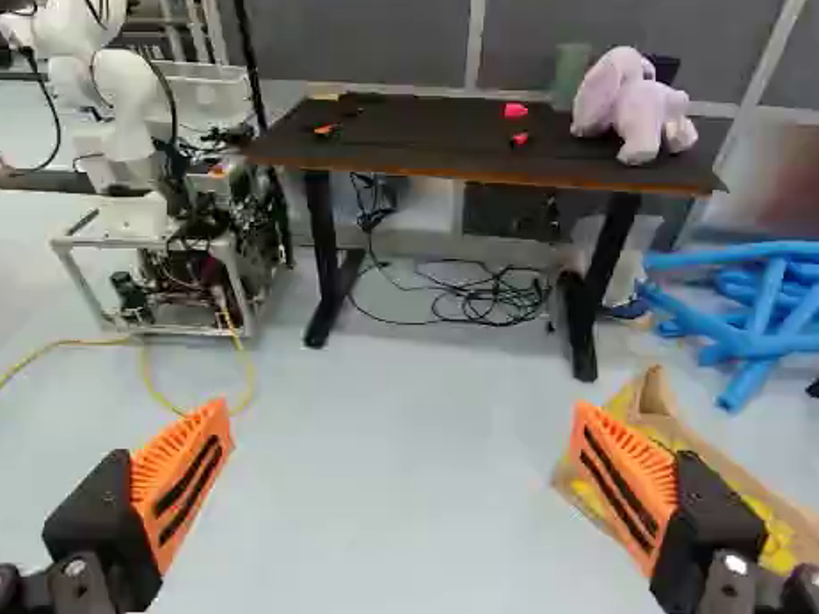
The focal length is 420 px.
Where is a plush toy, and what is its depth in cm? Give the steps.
Pixel: (620, 94)
Edge pixels: (583, 80), (695, 142)
Apparent size = sqrt((695 - 583)**2 + (142 - 80)**2) = 128 px
Real size ~ 30.2 cm
Depth = focal length * real size / apparent size = 420 * 30.2 / 128 = 99.1 cm
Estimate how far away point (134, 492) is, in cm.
12.4
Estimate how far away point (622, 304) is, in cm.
150.5
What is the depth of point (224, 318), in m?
1.422
